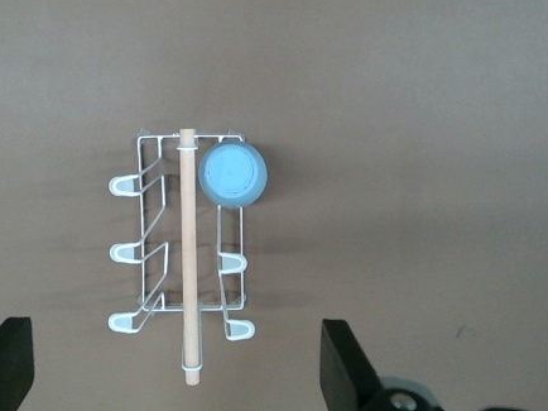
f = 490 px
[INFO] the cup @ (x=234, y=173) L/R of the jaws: right
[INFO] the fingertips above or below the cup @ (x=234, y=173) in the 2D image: below
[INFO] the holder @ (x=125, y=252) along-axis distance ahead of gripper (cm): 32
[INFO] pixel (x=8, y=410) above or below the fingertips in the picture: below
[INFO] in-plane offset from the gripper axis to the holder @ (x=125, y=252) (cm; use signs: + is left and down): [7, 5]
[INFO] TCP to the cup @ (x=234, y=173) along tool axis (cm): 31
